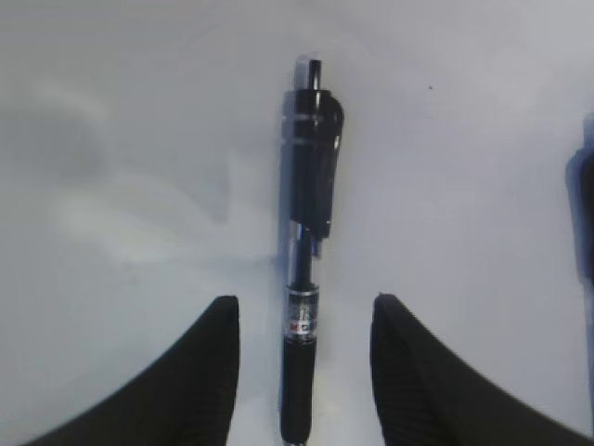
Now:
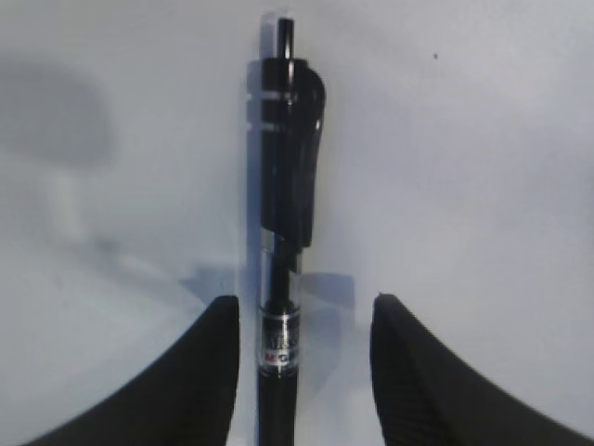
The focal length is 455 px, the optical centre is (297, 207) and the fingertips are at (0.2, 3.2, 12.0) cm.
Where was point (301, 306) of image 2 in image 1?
[320, 285]
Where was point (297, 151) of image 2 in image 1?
[320, 160]
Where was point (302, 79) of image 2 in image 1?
[326, 105]
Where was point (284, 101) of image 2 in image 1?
[312, 122]
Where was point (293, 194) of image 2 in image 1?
[317, 194]
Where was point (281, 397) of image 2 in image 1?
[302, 361]
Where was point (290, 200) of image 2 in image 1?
[314, 198]
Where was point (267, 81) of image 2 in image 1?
[299, 106]
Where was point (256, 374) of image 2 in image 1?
[282, 342]
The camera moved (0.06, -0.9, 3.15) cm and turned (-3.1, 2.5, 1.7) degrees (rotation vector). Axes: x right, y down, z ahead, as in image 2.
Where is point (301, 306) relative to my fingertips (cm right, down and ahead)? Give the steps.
Match in image 1: (320, 285)
Lens distortion: small
With the camera's turn undone = (320, 285) rotated by (3.1, -2.5, -1.7) degrees = (302, 259)
Shift in y = 259 - 306 = -47 px
Pixels from centre = 259 - 207 = 52 px
Depth = (focal length * move down - pixels from centre * move ahead) / shift = (455 * (-0.9) - 52 * 3.15) / (-47) = (-409.5 - 163.8) / (-47) = -573.3 / (-47) = 12.2 cm
Right of the camera = (x - centre x) * depth / focal length = (301 - 297) * 12.2 / 455 = 0.1 cm
Down from the camera = (y - centre y) * depth / focal length = (306 - 207) * 12.2 / 455 = 2.7 cm
Offset = (right, down, depth) - fingertips = (0.1, 2.7, 12.2) - (0.2, 3.2, 12.0) = (-0.1, -0.5, 0.2) cm
Between the fingers? yes
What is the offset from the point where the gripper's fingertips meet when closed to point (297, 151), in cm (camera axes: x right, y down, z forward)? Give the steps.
Match in image 1: (320, 160)
Lens distortion: small
With the camera's turn undone = (320, 160) rotated by (3.1, -2.5, -1.7) degrees = (298, 135)
Shift in y = 135 - 151 = -16 px
Pixels from centre = 135 - 207 = -72 px
Depth = (focal length * move down - pixels from centre * move ahead) / shift = (455 * (-0.9) - (-72) * 3.15) / (-16) = (-409.5 - (-226.8)) / (-16) = -182.7 / (-16) = 11.4 cm
Right of the camera = (x - centre x) * depth / focal length = (297 - 297) * 11.4 / 455 = 0.0 cm
Down from the camera = (y - centre y) * depth / focal length = (151 - 207) * 11.4 / 455 = -1.4 cm
Offset = (right, down, depth) - fingertips = (0.0, -1.4, 11.4) - (0.2, 3.2, 12.0) = (-0.2, -4.6, -0.6) cm
Between the fingers? no
